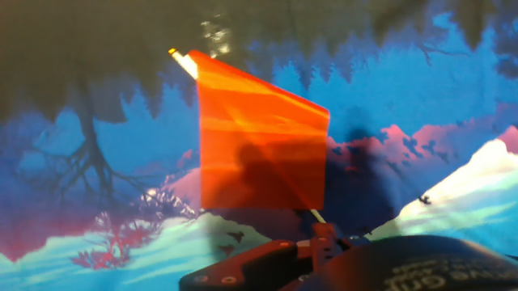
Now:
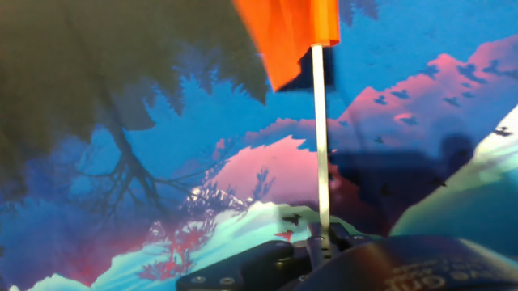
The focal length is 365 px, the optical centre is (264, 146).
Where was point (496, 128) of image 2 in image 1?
[421, 196]
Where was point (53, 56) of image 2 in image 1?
[37, 28]
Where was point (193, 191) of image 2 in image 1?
[149, 192]
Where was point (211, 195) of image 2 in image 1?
[166, 199]
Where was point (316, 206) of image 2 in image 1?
[261, 227]
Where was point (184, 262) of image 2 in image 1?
[122, 256]
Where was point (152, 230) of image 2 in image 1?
[98, 220]
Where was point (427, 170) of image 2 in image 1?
[360, 217]
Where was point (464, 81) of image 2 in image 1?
[405, 151]
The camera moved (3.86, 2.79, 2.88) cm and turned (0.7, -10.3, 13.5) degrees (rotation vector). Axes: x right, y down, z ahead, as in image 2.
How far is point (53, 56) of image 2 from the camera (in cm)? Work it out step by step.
In image 1: (37, 28)
Lens distortion: small
Corrected for the turn = (37, 28) rotated by (-0.7, 10.3, -13.5) degrees = (102, 87)
Parallax in x = 102 - 53 = 49 px
Pixels from centre = 102 - 264 = -162 px
Depth = (focal length · move right - pixels from centre · move ahead) / parallax = (365 · 3.86 - (-162) · 2.88) / 49 = (1408.9 - (-466.56)) / 49 = 1875.46 / 49 = 38.3 cm
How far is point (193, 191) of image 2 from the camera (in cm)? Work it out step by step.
In image 1: (149, 192)
Lens distortion: small
Corrected for the turn = (149, 192) rotated by (-0.7, 10.3, -13.5) degrees = (231, 212)
Parallax in x = 231 - 193 = 38 px
Pixels from centre = 231 - 264 = -33 px
Depth = (focal length · move right - pixels from centre · move ahead) / parallax = (365 · 3.86 - (-33) · 2.88) / 38 = (1408.9 - (-95.04)) / 38 = 1503.94 / 38 = 39.6 cm
